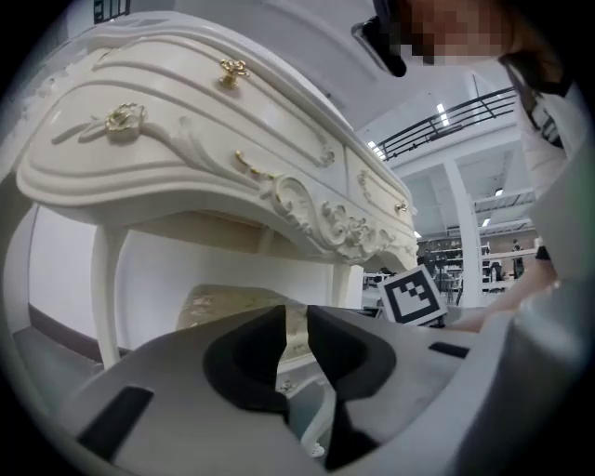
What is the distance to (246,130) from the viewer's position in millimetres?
112

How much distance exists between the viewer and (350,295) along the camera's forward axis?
0.816 m

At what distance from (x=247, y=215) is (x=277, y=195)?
0.101 ft

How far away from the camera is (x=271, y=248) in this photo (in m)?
0.458

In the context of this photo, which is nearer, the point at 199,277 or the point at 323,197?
the point at 323,197

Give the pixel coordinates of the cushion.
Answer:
[223,303]

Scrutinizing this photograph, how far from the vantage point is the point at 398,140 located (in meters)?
2.403

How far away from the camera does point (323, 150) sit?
0.587 feet

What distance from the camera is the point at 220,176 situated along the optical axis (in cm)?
9.2

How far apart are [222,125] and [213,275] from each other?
17.86 inches

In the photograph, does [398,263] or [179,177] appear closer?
[179,177]

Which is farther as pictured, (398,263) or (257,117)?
(398,263)

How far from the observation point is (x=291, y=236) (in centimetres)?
14.4

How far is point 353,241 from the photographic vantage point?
179mm

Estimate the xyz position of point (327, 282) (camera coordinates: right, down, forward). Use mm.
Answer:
(182, 245, 716)

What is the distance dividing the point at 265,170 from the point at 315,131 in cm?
13.0

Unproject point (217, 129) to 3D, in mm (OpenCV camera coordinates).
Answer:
(-63, -88, 91)

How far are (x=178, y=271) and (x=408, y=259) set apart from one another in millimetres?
679
